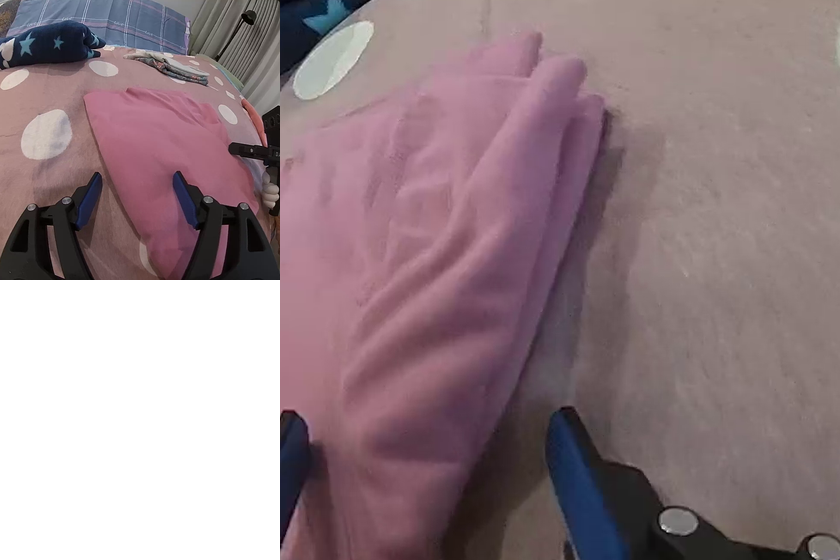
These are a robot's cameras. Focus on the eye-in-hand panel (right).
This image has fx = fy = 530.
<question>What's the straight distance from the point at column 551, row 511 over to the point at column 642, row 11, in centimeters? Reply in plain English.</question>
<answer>The vector from the point at column 551, row 511 to the point at column 642, row 11 has a length of 16 centimeters.</answer>
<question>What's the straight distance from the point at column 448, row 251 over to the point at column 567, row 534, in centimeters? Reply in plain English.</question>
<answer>The vector from the point at column 448, row 251 to the point at column 567, row 534 has a length of 7 centimeters.</answer>
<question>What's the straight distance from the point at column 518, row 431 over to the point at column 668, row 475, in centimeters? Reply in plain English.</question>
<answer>The vector from the point at column 518, row 431 to the point at column 668, row 475 has a length of 4 centimeters.</answer>
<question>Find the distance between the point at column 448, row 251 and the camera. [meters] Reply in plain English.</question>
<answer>The point at column 448, row 251 appears at a camera distance of 0.12 meters.</answer>
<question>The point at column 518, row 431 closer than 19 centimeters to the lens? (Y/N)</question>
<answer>Y</answer>
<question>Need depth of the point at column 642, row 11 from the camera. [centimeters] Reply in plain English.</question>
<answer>Seen from the camera, the point at column 642, row 11 lies at a depth of 17 centimeters.</answer>
